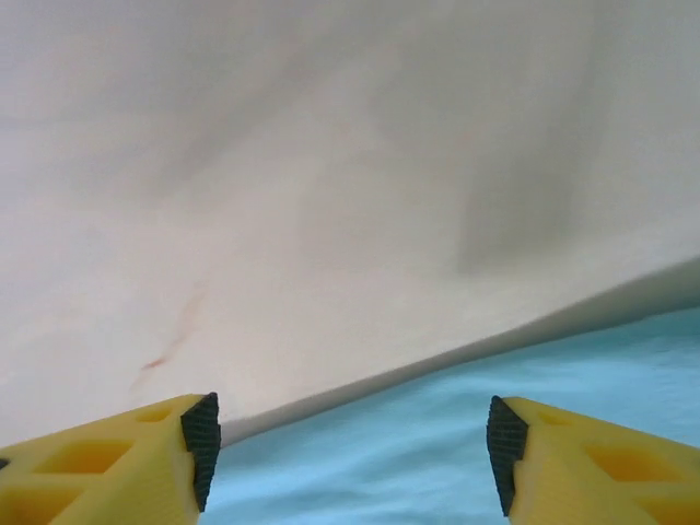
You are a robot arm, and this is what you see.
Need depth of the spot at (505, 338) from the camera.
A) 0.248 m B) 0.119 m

B) 0.119 m

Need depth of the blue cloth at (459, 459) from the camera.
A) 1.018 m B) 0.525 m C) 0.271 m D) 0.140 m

D) 0.140 m

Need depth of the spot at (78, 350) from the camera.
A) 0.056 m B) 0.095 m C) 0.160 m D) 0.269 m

C) 0.160 m

